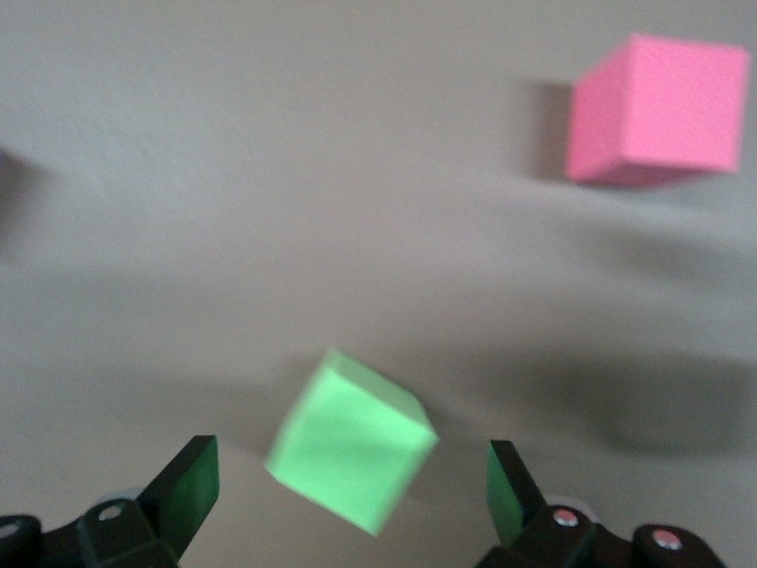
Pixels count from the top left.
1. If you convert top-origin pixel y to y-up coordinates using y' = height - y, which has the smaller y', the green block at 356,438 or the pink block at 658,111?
the green block
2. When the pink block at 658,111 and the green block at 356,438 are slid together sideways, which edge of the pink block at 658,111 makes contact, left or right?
left
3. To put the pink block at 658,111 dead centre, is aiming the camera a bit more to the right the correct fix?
yes
